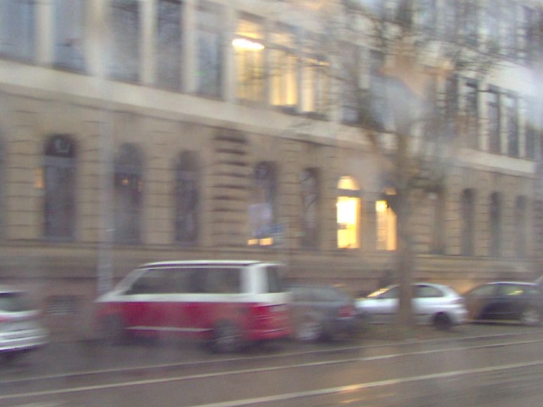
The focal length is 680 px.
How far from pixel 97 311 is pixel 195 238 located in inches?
248

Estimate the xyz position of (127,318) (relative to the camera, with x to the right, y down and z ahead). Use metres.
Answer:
(-3.42, 2.60, 15.57)

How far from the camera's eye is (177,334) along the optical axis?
16100mm

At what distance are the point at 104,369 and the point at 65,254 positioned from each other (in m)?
8.46

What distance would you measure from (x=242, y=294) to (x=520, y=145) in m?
24.8

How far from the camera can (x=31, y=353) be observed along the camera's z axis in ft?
39.8

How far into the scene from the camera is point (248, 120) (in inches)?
928

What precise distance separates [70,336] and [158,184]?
6.86 metres

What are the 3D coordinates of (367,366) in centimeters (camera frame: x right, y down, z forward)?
(153, 255, 1106)

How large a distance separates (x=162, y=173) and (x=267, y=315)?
7.88m

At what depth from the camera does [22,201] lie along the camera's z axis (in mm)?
17866

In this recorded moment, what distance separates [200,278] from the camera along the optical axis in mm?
14977

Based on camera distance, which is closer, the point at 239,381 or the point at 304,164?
the point at 239,381

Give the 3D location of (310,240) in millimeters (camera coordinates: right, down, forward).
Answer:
(1403, 1372, 25703)

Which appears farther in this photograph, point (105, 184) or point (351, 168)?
point (351, 168)

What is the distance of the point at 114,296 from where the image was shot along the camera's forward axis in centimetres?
1586

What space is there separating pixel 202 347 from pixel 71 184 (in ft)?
24.7

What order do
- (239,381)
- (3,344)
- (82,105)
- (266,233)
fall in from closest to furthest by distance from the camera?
1. (3,344)
2. (239,381)
3. (82,105)
4. (266,233)

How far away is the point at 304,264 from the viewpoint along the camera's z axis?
24.5 m

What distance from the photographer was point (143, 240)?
20.4 m

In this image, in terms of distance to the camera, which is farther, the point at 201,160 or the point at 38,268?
the point at 201,160

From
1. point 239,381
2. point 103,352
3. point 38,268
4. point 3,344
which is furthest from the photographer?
point 38,268

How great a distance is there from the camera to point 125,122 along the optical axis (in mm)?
20202
